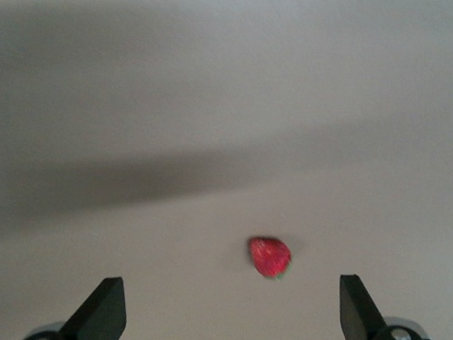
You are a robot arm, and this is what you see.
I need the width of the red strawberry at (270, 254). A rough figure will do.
Approximately 3cm.
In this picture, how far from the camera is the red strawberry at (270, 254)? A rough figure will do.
The camera is 30cm from the red strawberry at (270, 254).
